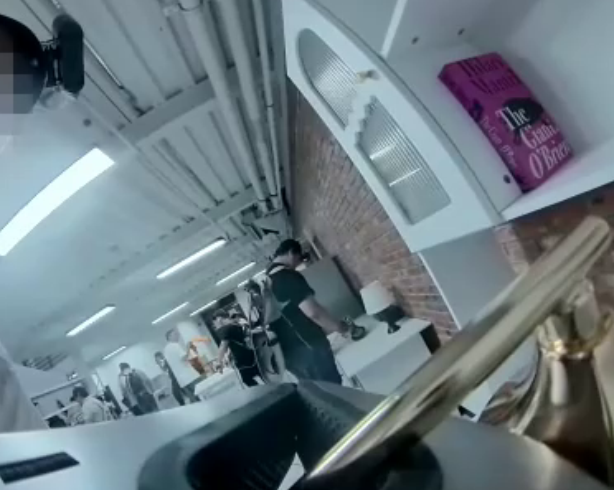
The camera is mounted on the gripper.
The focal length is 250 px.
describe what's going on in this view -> The view is tilted, with a shiny gold-coloured metal fixture close up on the right and a white cabinet with a book on its shelf above it. Behind that is a large room with a brick wall, strip lights and exposed ceiling pipes. Several people are standing at white work surfaces, and there's a lamp on one of them.
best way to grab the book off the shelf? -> Grip it across its thickness near the middle of an exposed edge, then draw it straight out so it clears the shelf and the cabinet door.
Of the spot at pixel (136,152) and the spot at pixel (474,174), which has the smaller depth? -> Depth-wise, of the spot at pixel (136,152) and the spot at pixel (474,174), the nearer is the spot at pixel (474,174).
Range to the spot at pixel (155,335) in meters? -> Relative to the camera, the spot at pixel (155,335) sits at a depth of 3.317 m.
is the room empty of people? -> No, several people are standing in the background.
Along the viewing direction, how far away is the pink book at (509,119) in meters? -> The pink book at (509,119) lies at roughly 0.330 m from the camera.
